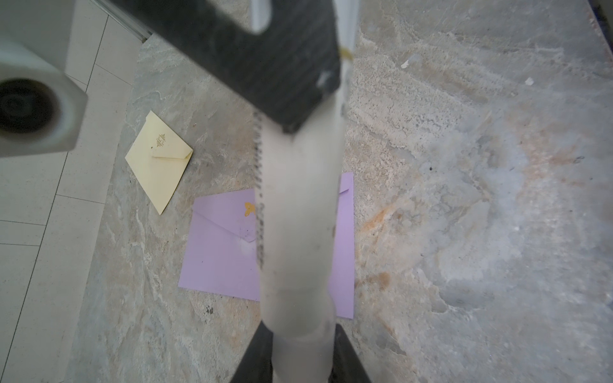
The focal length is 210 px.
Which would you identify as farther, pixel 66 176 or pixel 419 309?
pixel 66 176

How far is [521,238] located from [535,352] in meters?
0.06

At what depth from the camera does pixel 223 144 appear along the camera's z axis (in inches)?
11.65

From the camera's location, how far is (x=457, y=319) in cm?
13.1

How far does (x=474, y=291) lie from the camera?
0.13 m

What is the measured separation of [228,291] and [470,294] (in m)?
0.21

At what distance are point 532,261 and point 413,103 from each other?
0.409 ft

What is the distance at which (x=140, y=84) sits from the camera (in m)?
0.52

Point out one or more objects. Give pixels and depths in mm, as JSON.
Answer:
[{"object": "tabletop", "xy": [465, 199], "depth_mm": 142}]

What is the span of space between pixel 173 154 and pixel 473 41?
0.39 metres

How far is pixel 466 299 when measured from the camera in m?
0.13

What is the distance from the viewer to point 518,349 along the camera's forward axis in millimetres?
116

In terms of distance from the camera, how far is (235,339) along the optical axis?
0.21 meters

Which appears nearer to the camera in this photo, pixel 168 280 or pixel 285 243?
pixel 285 243

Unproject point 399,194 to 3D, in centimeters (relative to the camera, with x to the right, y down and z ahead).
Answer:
(8.0, -0.6, 16.4)

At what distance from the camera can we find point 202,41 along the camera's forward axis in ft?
0.13

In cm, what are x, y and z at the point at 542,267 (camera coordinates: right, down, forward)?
(13.6, 3.3, 11.8)

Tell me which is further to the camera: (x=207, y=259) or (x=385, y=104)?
(x=207, y=259)
